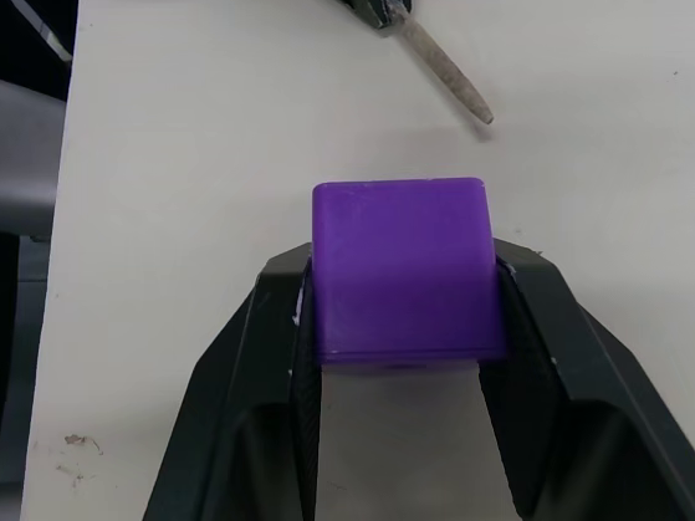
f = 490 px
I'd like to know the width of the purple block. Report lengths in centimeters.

2.8 centimeters

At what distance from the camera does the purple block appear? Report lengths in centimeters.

7.6 centimeters

